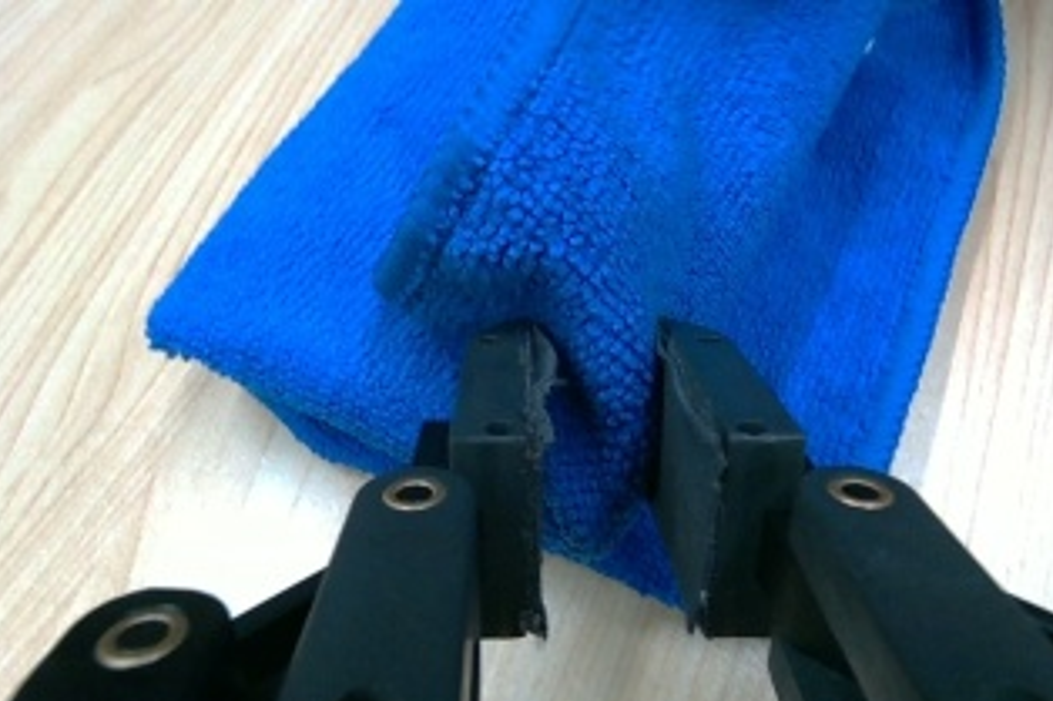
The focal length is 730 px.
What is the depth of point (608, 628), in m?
0.125
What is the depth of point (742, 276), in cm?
11.6
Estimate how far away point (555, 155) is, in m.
0.094
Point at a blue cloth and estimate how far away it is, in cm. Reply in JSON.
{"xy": [588, 166], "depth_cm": 9.6}
